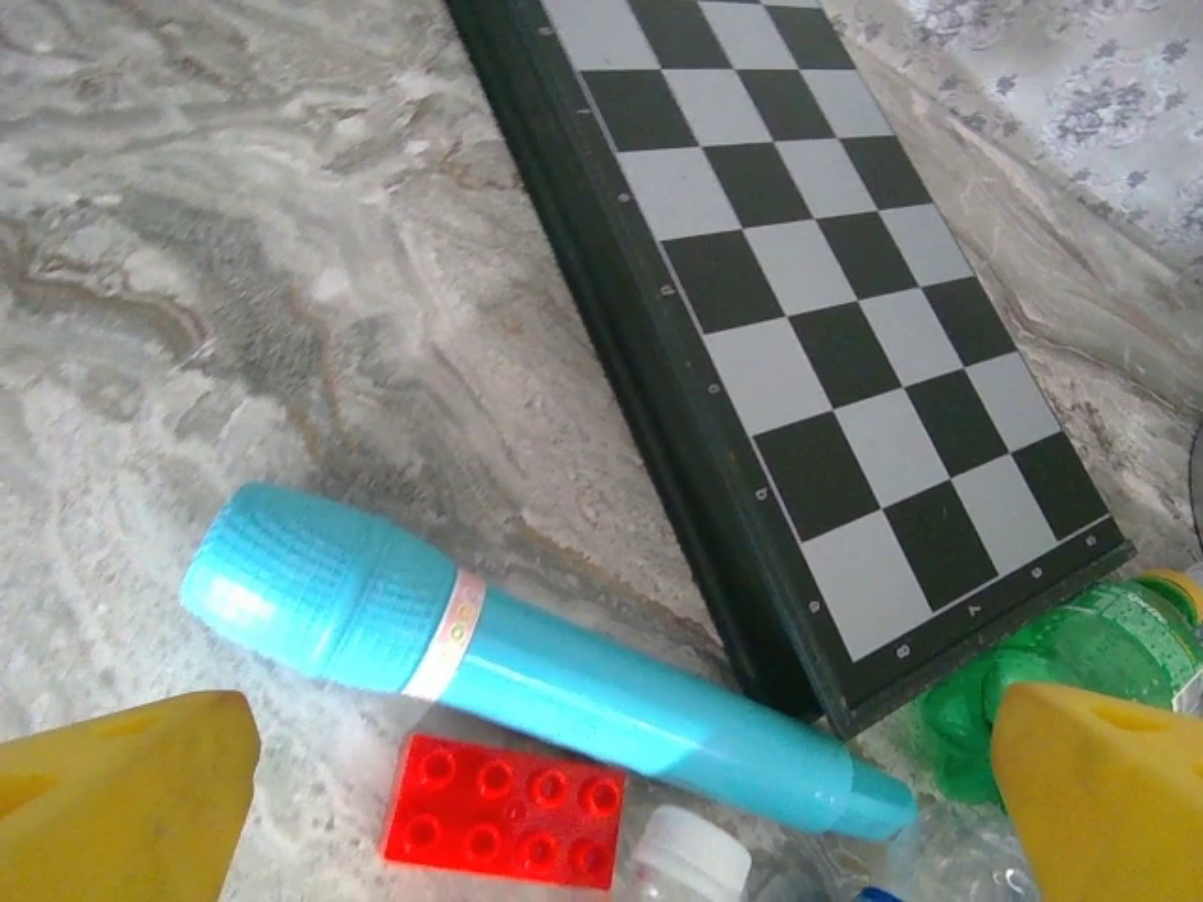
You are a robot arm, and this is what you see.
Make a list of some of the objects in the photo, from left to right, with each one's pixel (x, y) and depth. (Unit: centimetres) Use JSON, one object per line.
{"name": "blue toy microphone", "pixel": [318, 587], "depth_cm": 17.8}
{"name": "red toy brick", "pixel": [476, 808], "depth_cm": 19.6}
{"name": "clear plastic bottle", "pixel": [681, 855], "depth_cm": 19.8}
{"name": "folding chess board", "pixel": [865, 485], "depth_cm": 26.2}
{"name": "clear plastic bottle", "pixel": [953, 852], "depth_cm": 24.1}
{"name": "green plastic bottle", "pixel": [1138, 639], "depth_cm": 26.2}

